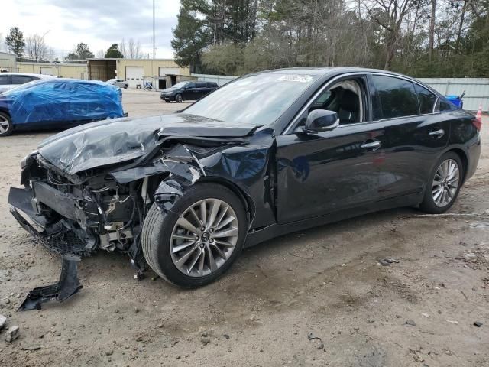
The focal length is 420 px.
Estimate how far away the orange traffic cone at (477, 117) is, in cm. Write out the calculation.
Edges: (480, 105), (477, 129)
Physical size ≈ 30.2 cm
Size in pixels = √((480 − 477)² + (129 − 105)²) = 24 px
Depth = focal length × physical size / size in pixels = 420 × 30.2 / 24 = 528.5 cm
